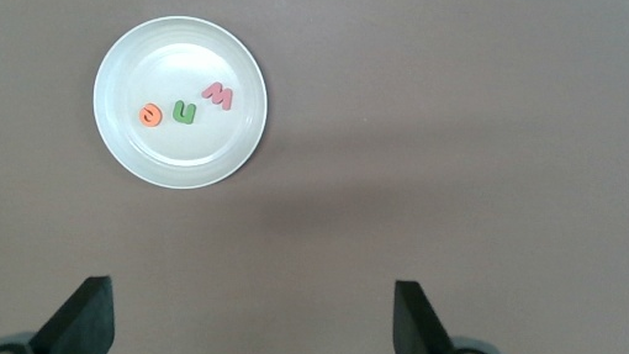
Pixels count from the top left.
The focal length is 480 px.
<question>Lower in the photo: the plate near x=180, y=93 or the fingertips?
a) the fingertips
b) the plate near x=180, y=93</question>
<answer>a)</answer>
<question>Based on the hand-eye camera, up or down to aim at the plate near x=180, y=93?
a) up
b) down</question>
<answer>a)</answer>
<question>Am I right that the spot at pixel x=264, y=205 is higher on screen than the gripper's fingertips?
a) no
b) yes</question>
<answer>b)</answer>
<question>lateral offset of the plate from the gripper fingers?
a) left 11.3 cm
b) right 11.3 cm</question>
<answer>a)</answer>
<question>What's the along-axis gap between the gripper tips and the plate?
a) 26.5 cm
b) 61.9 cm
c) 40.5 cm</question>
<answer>c)</answer>
